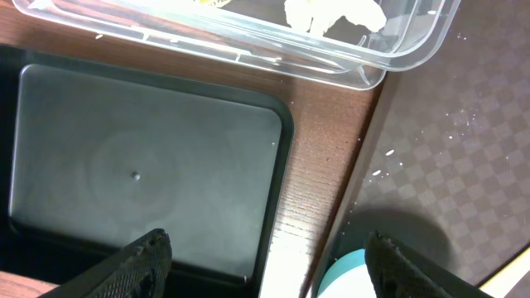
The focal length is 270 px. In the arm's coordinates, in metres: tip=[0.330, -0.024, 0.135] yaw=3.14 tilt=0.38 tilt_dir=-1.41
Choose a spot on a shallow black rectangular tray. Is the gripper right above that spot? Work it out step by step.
Shallow black rectangular tray: at (45, 256)
Going straight down, the gripper lands at: (277, 175)
Gap right in the image ~ -0.219 m
Gap up in the image ~ -0.080 m
Image right, in the arm's axes = (cos(yaw), sin(yaw)) = (cos(3.14), sin(3.14)) = (-1.000, 0.002)
Image up, in the arm's axes = (-sin(yaw), cos(yaw)) = (-0.002, -1.000)
Move = gap right * image right + gap up * image up = -0.219 * (-1.000, 0.002) + (-0.080) * (-0.002, -1.000) = (0.219, 0.080) m
New position = tip + move = (0.330, -0.024) + (0.219, 0.080) = (0.549, 0.056) m
Distance to move = sqrt(0.219**2 + 0.080**2) = 0.233 m
Lined up (within 0.02 m)? 0.233 >= 0.02, so no
